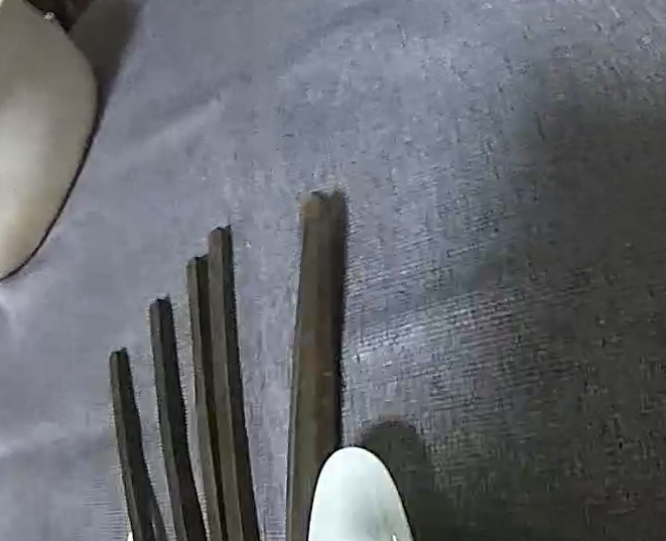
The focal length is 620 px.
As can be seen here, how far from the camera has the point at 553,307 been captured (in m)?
0.12

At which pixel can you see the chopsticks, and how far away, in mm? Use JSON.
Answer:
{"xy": [218, 468], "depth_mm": 166}

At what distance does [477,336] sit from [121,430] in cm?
13.2

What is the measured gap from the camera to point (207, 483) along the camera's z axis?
16.8 cm

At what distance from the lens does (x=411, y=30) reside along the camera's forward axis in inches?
7.05

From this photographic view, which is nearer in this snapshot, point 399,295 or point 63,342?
point 399,295

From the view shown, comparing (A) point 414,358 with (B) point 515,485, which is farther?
(A) point 414,358

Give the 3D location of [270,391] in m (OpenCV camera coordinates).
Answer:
(-0.017, 0.032, 0.166)

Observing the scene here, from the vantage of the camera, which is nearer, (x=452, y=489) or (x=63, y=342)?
(x=452, y=489)

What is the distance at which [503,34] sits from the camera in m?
0.16

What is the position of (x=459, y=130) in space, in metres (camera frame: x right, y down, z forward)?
(0.031, -0.036, 0.154)

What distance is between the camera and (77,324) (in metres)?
0.25

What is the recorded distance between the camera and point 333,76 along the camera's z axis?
194 millimetres

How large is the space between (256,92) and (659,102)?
14.0 centimetres

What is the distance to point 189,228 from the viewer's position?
0.709 feet

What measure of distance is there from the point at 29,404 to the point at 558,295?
24.6cm

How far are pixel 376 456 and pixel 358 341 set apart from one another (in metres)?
0.03

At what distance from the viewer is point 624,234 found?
0.12 meters
